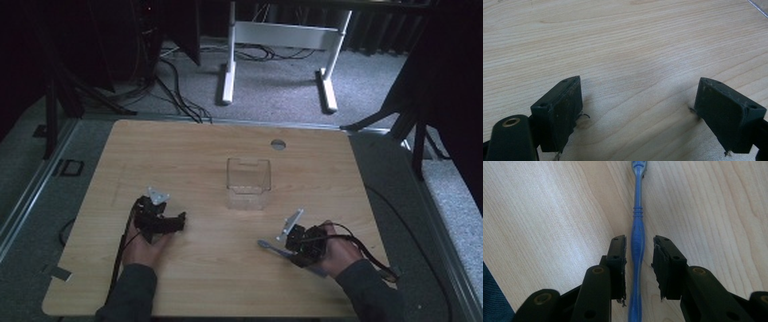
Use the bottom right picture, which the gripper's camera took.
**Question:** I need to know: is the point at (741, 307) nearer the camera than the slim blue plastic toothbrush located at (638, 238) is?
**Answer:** Yes.

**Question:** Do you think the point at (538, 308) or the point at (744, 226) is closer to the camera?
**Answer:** The closer one is the point at (538, 308).

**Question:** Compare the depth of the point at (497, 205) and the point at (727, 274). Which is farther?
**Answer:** The point at (727, 274) is the more distant one.

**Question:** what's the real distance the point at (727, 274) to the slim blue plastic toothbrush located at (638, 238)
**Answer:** That's roughly 0.105 m.

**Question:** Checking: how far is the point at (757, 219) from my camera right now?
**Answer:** I'd estimate 0.149 m.

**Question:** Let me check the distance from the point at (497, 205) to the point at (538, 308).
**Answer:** About 0.122 m.

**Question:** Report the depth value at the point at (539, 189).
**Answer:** The point at (539, 189) sits about 0.128 m away.

